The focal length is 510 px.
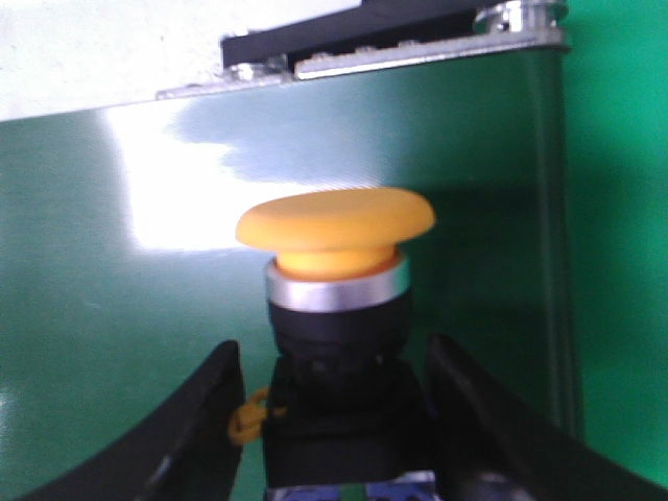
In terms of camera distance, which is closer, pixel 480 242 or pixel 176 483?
pixel 176 483

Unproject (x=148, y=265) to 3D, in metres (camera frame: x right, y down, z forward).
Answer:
(-0.063, 0.009, 0.179)

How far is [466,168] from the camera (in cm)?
15.7

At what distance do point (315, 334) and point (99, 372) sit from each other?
12.4 centimetres

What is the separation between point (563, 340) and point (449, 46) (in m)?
0.096

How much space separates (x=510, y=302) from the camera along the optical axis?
0.156m

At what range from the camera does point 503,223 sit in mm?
155

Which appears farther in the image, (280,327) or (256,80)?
(256,80)

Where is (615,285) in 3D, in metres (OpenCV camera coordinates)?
(0.116, 0.019, 0.211)

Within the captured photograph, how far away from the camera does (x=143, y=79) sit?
0.813 ft

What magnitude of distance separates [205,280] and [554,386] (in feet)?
0.381

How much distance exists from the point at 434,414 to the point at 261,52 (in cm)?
14.9

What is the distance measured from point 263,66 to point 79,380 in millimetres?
130

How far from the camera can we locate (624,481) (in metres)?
0.063

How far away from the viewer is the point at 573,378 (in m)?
0.159

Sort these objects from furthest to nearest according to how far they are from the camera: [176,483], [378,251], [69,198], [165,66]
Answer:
[165,66] > [69,198] > [378,251] > [176,483]

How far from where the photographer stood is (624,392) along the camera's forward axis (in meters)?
0.211

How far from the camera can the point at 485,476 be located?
2.55 inches

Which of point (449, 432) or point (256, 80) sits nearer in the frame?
point (449, 432)

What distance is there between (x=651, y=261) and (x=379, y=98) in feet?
0.441

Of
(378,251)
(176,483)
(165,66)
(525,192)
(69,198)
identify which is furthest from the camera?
(165,66)

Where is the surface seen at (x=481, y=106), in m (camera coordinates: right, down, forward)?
(0.045, -0.039, 0.155)

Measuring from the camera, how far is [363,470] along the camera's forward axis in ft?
0.310
